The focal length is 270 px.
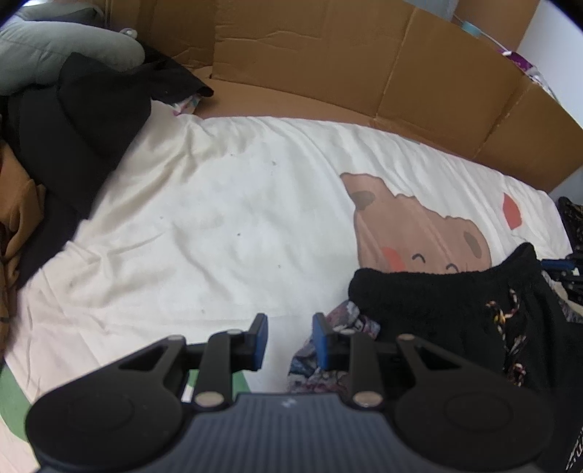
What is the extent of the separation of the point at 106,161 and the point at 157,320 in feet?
0.470

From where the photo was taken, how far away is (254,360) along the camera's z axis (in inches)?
3.73

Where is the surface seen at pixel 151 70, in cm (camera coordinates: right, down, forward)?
(-13.8, -18.8, 19.4)

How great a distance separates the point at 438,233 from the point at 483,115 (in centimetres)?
25.4

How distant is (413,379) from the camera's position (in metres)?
0.066

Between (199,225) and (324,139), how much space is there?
0.170 metres

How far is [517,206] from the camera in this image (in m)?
0.326

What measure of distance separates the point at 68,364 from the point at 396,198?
0.332m

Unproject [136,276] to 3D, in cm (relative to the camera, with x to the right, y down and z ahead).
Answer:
(-11.5, 1.3, 17.9)

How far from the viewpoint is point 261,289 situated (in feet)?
0.648

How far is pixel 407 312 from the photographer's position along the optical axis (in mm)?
173

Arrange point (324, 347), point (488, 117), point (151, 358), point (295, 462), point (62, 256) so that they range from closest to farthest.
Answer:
1. point (295, 462)
2. point (151, 358)
3. point (324, 347)
4. point (62, 256)
5. point (488, 117)

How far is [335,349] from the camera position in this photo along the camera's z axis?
0.100m

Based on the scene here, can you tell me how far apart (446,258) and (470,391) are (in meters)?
0.220

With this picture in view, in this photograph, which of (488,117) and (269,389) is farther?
(488,117)

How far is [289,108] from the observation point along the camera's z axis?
1.150 feet

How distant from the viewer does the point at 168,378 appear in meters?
0.068

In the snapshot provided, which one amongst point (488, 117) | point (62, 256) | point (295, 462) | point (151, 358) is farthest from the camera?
point (488, 117)

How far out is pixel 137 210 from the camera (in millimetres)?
201

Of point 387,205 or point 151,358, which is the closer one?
point 151,358

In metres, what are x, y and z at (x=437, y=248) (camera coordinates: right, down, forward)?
(0.147, -0.011, 0.245)

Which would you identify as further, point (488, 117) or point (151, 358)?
point (488, 117)

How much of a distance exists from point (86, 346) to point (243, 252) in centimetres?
14.4
